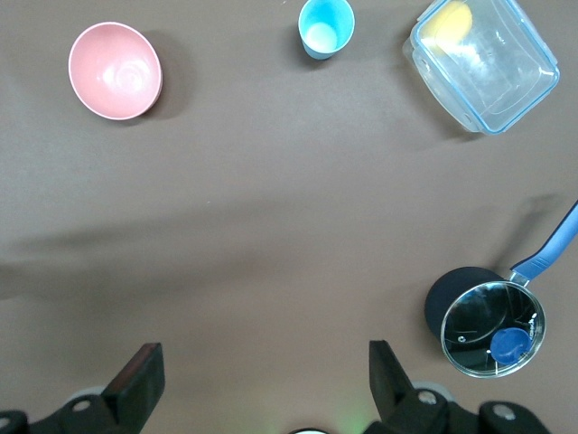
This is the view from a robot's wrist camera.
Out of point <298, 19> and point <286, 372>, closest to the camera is point <298, 19>.
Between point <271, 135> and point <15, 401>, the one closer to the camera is point <271, 135>.
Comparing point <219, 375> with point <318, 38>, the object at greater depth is point <219, 375>.
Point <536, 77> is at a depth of 53 centimetres.
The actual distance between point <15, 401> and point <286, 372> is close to 53 centimetres.
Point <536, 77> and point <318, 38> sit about 34 centimetres from each other.
